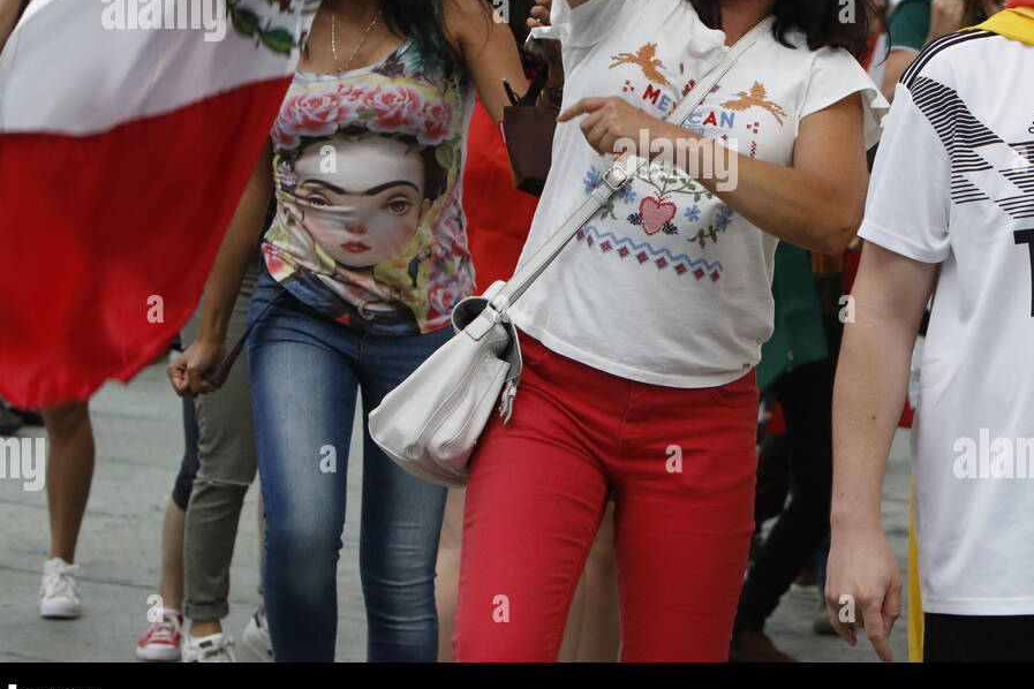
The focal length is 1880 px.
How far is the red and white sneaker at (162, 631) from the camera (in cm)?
527.7
